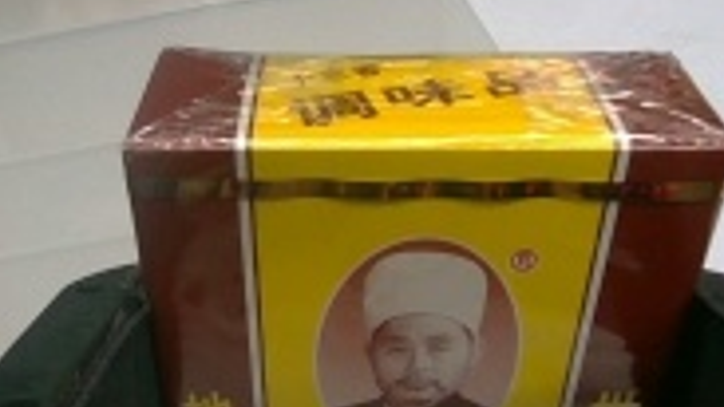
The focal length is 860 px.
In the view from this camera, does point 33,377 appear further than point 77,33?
No

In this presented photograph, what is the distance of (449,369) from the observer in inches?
3.41

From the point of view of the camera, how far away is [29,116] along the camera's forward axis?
229 millimetres

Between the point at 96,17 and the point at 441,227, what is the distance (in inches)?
8.08

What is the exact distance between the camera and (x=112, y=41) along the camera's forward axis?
8.93 inches

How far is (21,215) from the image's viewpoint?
0.635 feet

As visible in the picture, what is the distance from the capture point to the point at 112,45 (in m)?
0.227

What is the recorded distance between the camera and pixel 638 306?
3.33 inches

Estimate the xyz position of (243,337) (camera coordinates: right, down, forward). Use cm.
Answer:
(-1.2, 1.3, 8.4)

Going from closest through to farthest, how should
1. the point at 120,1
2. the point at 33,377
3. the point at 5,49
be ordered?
1. the point at 33,377
2. the point at 5,49
3. the point at 120,1

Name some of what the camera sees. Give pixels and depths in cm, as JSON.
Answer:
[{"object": "yellow-and-brown box", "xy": [421, 397], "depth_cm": 8.8}]

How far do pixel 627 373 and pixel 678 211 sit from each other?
0.019 m

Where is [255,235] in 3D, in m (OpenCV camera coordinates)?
(-0.010, 0.003, 0.078)

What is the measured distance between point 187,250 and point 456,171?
1.01 inches

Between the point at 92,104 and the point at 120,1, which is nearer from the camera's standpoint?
the point at 92,104

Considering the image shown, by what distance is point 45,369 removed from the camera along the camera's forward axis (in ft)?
0.230

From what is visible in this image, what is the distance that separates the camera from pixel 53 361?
7.2cm

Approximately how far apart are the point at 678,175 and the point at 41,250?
6.22 inches
